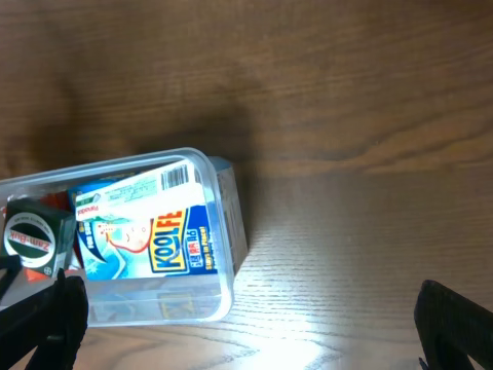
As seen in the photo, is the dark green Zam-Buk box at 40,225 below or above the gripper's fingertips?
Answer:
above
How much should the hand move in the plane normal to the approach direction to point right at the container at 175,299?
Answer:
71 mm left / 155 mm down
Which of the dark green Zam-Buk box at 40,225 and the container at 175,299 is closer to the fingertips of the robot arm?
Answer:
the container
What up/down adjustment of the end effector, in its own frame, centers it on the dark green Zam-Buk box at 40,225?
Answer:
98 mm down
